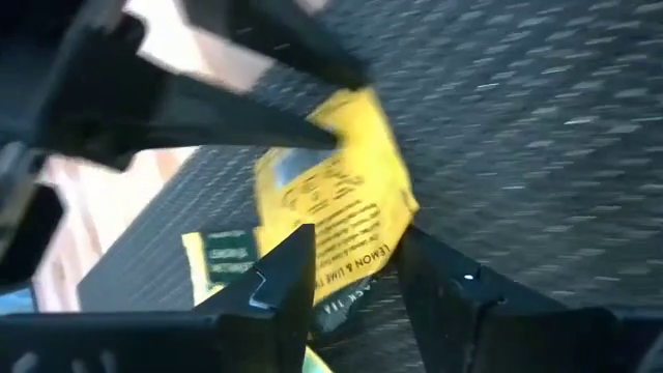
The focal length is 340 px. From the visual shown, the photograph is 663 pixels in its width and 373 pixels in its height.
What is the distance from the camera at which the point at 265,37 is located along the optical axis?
12.4 centimetres

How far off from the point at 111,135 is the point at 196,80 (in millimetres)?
28

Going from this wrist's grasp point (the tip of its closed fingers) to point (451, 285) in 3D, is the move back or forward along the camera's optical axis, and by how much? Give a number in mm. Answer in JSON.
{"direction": "back", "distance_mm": 40}

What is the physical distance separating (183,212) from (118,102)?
11.8 centimetres

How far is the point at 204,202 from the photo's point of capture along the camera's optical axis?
18.2cm

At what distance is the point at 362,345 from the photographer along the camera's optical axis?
123 mm

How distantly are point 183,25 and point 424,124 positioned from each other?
159 mm

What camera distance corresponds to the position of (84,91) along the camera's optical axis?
8.4 cm

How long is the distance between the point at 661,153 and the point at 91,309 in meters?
0.365

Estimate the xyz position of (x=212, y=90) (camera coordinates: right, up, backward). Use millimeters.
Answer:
(-34, 28, -98)

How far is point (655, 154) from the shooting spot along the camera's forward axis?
7.6cm

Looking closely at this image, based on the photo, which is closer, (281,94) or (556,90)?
(556,90)

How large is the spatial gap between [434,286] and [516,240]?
0.107 ft

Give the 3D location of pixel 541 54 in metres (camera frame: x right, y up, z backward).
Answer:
(0.056, 0.035, -0.089)

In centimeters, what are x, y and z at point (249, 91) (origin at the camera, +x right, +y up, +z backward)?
(-3.8, 4.4, -16.0)

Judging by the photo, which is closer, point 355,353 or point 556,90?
point 556,90

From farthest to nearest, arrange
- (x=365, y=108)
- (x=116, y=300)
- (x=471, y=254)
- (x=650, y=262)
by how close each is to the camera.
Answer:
(x=116, y=300) > (x=365, y=108) > (x=471, y=254) > (x=650, y=262)

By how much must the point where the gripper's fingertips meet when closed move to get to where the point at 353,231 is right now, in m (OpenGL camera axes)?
(-0.002, 0.002, -0.009)

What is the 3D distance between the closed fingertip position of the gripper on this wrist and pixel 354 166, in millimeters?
28

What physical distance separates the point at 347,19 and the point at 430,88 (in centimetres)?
4.4

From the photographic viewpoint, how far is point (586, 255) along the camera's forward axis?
0.083m

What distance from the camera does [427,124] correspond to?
108mm

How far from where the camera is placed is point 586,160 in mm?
83

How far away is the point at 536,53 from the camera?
0.089 meters

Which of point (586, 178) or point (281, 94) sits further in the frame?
point (281, 94)

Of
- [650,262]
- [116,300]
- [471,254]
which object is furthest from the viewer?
[116,300]

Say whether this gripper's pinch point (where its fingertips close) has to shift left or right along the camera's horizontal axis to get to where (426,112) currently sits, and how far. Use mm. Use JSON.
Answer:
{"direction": "right", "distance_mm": 21}
